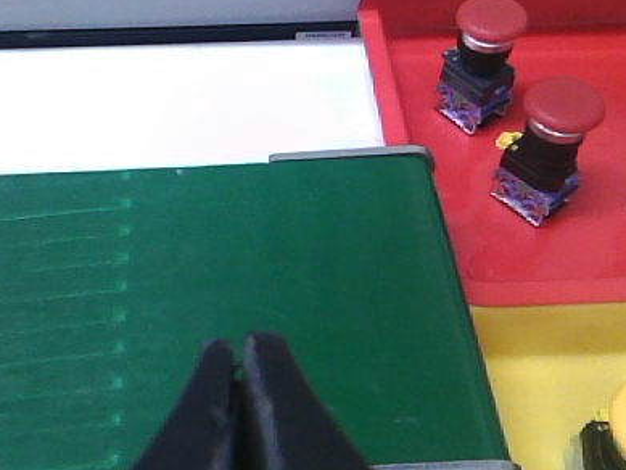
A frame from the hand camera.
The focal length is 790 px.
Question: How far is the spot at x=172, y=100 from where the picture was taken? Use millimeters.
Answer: 498 millimeters

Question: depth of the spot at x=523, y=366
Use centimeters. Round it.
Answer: 40 centimeters

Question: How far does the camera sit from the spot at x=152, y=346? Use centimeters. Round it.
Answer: 31 centimeters

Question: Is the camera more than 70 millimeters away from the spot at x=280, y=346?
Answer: Yes

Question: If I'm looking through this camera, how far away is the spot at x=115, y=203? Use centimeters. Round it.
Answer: 35 centimeters

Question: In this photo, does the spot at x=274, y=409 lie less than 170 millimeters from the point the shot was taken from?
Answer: Yes

